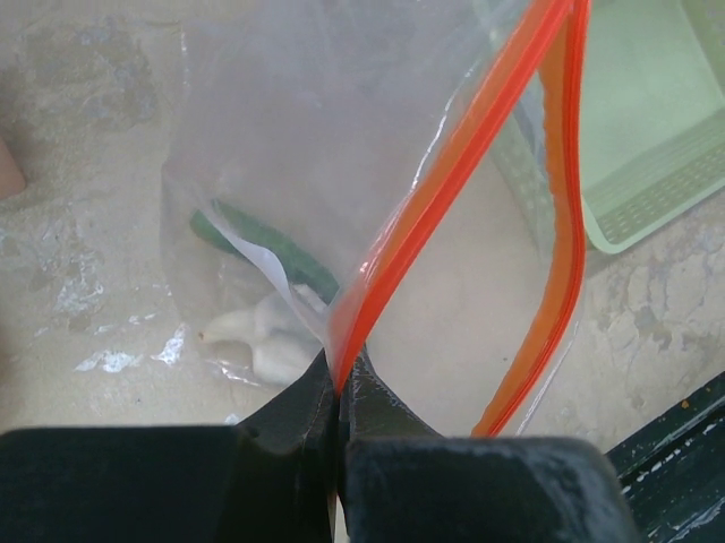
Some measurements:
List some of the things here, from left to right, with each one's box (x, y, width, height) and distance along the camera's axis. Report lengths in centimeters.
- green cucumber: [190, 200, 149, 104], 32.9 cm
- white garlic bulb: [199, 285, 127, 101], 31.8 cm
- green basket: [492, 0, 233, 253], 41.8 cm

